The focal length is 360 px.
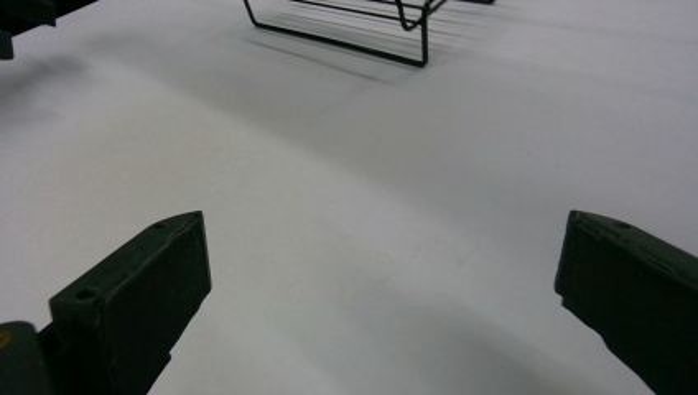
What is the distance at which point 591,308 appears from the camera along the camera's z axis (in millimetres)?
80

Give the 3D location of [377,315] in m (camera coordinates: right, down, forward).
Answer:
(0.012, 0.047, 0.142)

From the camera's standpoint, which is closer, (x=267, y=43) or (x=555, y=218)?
(x=555, y=218)

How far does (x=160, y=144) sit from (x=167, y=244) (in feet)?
0.670

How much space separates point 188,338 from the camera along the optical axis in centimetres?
14.9

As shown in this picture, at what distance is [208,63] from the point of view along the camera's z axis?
1.046ft

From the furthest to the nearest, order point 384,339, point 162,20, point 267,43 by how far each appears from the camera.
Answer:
1. point 162,20
2. point 267,43
3. point 384,339

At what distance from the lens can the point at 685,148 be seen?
16.7 centimetres

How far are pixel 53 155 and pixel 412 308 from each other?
0.283 metres

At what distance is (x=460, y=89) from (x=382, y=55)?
0.074 meters

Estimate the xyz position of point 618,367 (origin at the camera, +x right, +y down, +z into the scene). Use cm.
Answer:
(8.8, 5.6, 11.6)

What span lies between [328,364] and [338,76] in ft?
0.661

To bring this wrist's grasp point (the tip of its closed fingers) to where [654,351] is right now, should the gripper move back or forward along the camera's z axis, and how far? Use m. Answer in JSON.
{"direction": "back", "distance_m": 0.045}

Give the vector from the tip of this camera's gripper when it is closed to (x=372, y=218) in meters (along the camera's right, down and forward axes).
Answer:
(0.003, 0.004, 0.061)

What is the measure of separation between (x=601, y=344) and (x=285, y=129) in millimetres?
195

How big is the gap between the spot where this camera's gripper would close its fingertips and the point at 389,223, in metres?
0.059

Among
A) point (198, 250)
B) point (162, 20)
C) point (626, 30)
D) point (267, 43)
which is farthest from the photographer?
point (162, 20)

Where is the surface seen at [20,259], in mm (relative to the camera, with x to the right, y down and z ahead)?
(-182, 35, 197)

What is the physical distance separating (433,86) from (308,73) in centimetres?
9.9

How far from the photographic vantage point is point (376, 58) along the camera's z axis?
0.272m

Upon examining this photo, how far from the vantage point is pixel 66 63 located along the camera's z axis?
1.248 ft

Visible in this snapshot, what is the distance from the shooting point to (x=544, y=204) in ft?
0.530

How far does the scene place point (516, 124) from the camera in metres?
0.199

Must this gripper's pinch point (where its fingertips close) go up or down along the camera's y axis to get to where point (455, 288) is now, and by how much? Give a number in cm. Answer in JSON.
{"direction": "down", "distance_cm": 3.0}

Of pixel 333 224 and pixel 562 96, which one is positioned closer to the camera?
pixel 333 224

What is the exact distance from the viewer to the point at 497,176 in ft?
0.581

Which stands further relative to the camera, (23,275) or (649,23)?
(649,23)
